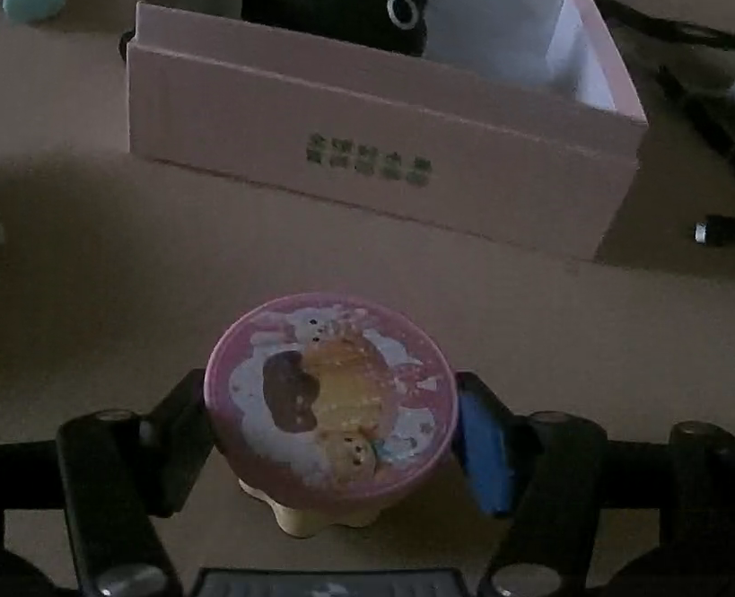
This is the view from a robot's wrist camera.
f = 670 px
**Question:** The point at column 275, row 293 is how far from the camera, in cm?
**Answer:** 22.3cm

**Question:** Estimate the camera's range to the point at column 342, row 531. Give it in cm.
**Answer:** 17.0cm

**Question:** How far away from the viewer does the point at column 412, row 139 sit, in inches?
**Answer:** 9.1in

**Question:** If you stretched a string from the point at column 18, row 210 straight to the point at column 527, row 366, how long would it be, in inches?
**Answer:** 7.5in

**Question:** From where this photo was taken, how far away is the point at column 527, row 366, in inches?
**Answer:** 8.7in

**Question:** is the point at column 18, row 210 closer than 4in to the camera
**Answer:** No

